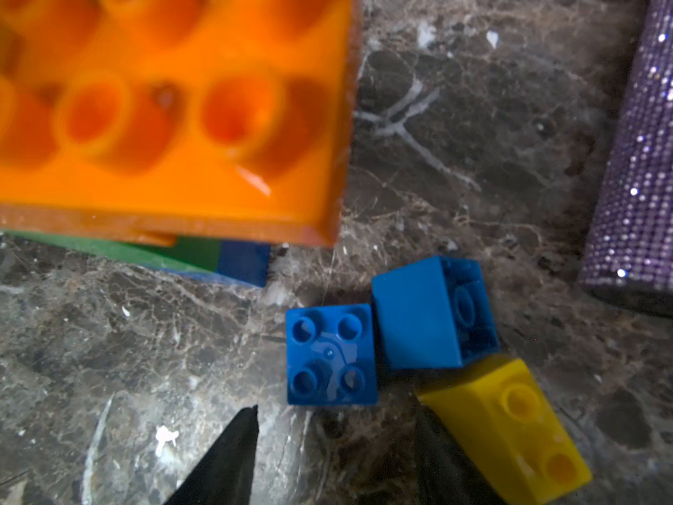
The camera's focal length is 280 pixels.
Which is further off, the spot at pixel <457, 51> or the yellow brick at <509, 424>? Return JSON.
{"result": "spot at pixel <457, 51>"}

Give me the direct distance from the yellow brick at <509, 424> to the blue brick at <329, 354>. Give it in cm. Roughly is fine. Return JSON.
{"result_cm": 6}

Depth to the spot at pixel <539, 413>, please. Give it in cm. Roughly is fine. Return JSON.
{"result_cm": 8}

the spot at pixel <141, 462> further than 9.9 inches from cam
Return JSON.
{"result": false}

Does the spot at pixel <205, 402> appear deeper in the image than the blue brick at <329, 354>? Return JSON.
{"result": true}

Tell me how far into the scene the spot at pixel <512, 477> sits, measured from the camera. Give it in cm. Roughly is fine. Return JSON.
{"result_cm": 8}

